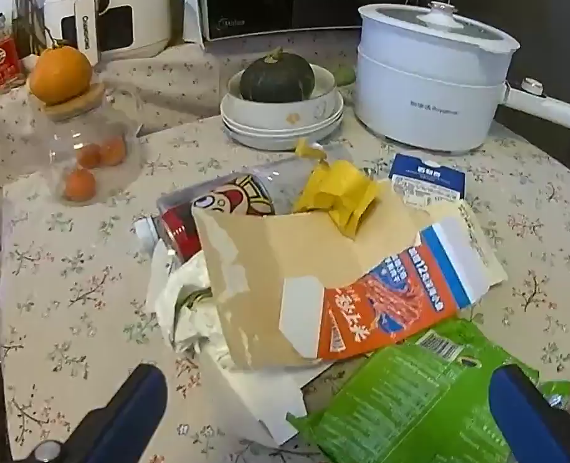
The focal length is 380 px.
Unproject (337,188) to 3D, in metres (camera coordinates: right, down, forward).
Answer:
(0.041, -0.034, 0.297)

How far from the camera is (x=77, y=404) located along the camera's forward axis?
0.249 m

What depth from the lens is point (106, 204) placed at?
436 millimetres

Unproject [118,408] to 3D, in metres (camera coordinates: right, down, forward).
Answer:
(-0.044, 0.044, 0.085)

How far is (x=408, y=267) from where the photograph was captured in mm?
279

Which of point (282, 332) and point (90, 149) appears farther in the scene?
point (90, 149)

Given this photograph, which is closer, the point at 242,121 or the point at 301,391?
the point at 301,391

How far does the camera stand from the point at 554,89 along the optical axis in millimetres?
579

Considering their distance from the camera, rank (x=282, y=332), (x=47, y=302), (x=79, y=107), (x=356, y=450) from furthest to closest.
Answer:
(x=79, y=107), (x=47, y=302), (x=282, y=332), (x=356, y=450)

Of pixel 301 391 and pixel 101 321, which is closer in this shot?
pixel 301 391

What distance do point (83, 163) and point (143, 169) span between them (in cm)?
8.5

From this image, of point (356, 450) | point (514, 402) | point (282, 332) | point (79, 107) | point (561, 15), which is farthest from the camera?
point (561, 15)

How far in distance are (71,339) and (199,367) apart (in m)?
0.126

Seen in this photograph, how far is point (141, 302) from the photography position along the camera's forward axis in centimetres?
32.8

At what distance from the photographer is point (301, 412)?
0.783ft

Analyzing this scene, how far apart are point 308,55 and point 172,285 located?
1.730 ft

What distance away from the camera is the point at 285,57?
1.578 feet

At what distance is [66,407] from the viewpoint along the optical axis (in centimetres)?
24.7

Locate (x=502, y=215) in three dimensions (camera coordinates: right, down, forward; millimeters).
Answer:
(259, -23, 407)

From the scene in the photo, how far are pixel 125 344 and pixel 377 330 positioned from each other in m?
0.207

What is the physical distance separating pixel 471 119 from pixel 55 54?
53.6 centimetres

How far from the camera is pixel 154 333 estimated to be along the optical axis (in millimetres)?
303

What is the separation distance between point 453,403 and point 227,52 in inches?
23.16
